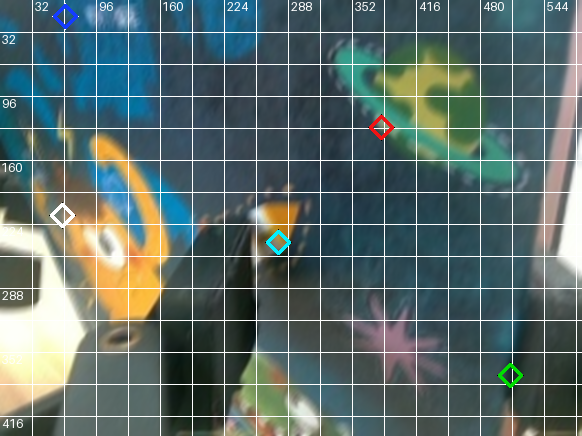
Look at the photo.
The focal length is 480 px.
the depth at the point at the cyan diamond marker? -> About 9.3cm.
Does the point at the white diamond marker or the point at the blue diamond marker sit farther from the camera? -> The point at the white diamond marker.
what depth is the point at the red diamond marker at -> About 6.7cm.
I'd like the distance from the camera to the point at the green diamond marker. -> About 7.0cm.
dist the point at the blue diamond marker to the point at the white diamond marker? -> About 10.1cm.
